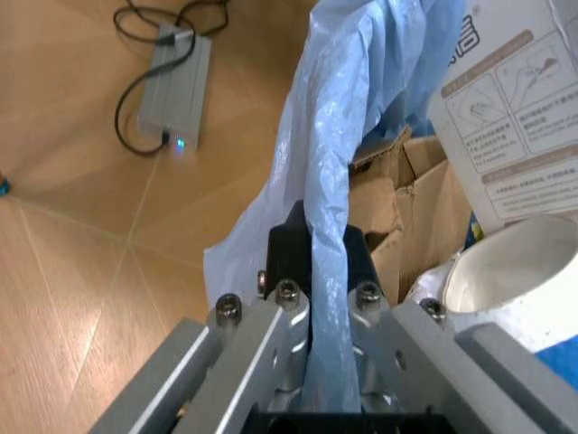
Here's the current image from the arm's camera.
Question: Estimate the distance between the camera and pixel 57,183. Use centimeters.
Answer: 59.2 centimeters

Question: How far into the scene is pixel 224,168, counting from the camera in centimeters?
Answer: 74.5 centimeters

Question: Is it the case that pixel 480,167 is closer to the camera than pixel 73,278? Reply YES or NO.
Answer: YES

Question: what is distance of pixel 67,37 to the camera
Use centimeters.
Answer: 69.8 centimeters

Question: What distance separates pixel 480,167 from pixel 14,264 in centimeters?
Answer: 70.7 centimeters

Question: At what distance from the camera does pixel 14,264 appear in centimeters?
Answer: 52.5 centimeters

